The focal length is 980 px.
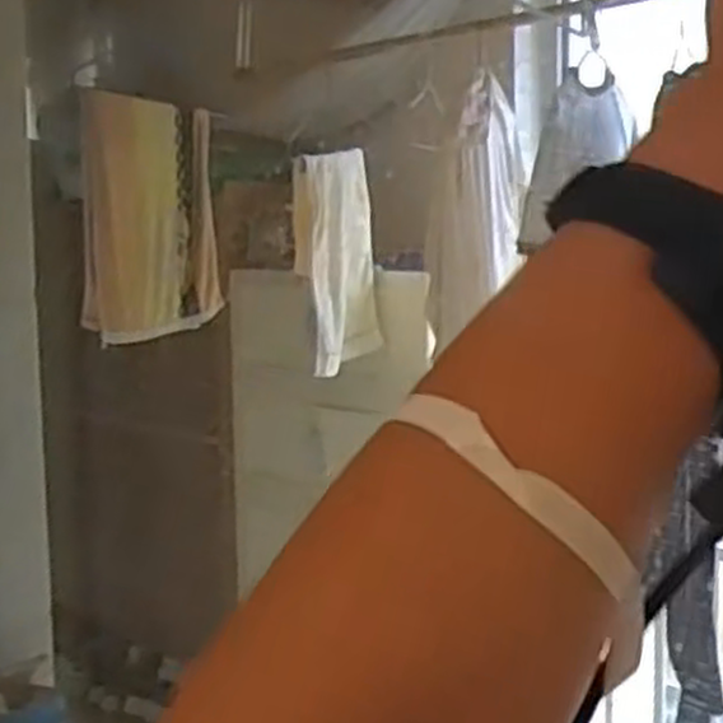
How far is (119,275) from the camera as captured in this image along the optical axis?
152.1 centimetres

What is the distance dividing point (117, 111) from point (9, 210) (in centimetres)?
67.5

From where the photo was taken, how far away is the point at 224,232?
245.2 cm

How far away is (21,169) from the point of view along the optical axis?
0.877 m

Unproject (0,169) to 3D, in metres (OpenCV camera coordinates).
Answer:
(-0.313, -0.167, 0.849)

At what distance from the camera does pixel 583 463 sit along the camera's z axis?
0.712 feet

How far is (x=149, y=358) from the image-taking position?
5.347ft

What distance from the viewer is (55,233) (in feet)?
4.559

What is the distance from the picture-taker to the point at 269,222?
2683 millimetres

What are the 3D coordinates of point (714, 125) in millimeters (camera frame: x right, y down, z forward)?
(99, -66, 272)

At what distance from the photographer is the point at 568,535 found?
214 mm

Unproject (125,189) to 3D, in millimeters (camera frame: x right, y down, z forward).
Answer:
(-366, -270, 1521)

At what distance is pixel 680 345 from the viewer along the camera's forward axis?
0.757ft
